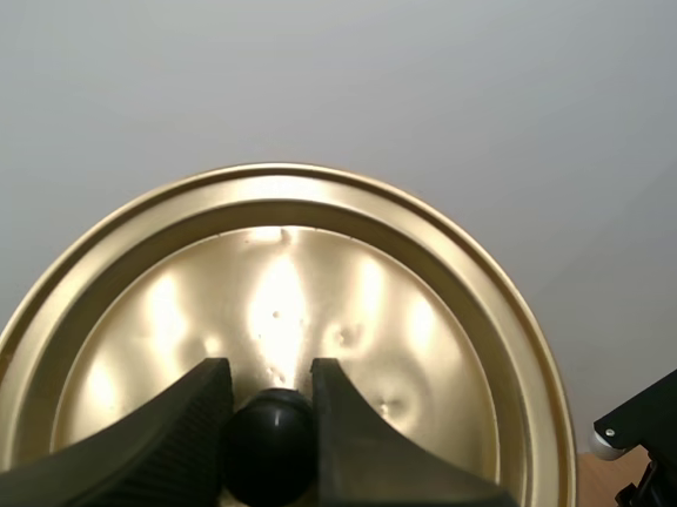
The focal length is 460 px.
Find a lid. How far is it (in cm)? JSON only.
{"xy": [269, 266], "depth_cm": 15.0}
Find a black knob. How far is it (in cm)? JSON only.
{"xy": [269, 454], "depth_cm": 11.0}
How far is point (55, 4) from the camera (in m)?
0.384
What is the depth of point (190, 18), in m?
0.393
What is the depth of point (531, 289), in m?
0.500
